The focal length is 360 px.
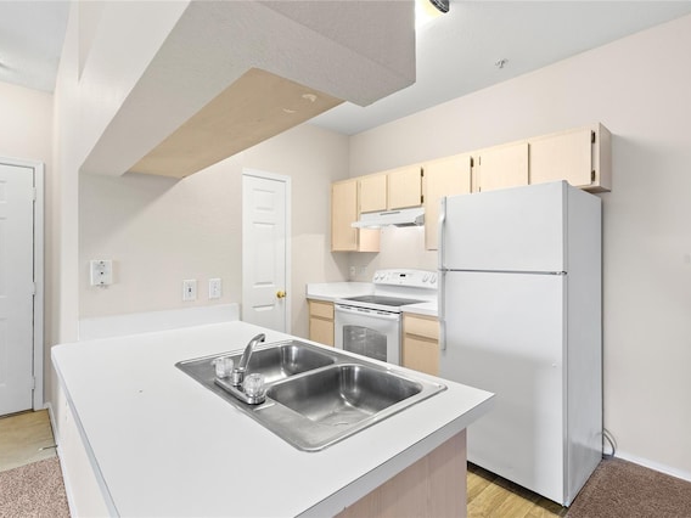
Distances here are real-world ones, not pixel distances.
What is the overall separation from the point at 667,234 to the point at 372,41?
96.6 inches

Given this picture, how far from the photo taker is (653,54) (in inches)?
89.7

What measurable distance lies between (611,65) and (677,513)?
265cm

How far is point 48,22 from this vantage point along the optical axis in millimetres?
2094

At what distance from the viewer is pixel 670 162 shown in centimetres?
224

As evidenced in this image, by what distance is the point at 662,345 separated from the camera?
7.40ft

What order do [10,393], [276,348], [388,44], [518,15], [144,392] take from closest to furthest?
[388,44]
[144,392]
[276,348]
[518,15]
[10,393]

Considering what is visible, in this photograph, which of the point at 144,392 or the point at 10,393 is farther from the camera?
the point at 10,393

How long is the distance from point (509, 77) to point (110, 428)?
328 centimetres

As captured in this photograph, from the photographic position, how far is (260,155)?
3.41 m

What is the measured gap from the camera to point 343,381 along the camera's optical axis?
4.64ft

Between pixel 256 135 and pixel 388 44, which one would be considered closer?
pixel 388 44

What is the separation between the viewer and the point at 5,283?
9.42 ft

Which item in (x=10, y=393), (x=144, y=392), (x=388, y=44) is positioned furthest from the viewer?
(x=10, y=393)

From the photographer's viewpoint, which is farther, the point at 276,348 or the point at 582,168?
the point at 582,168

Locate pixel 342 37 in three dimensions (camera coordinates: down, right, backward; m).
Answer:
(-0.42, -0.01, -0.68)

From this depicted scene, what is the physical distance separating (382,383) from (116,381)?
36.8 inches

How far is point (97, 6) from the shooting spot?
52.2 inches

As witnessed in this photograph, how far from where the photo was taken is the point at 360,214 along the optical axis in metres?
3.69

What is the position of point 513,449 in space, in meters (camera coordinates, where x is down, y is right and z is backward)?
(1.10, 0.97, -2.10)

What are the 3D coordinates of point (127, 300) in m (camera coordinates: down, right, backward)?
(0.23, -1.17, -1.91)

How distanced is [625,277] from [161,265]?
9.50ft

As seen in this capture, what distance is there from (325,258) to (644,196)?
8.82 ft
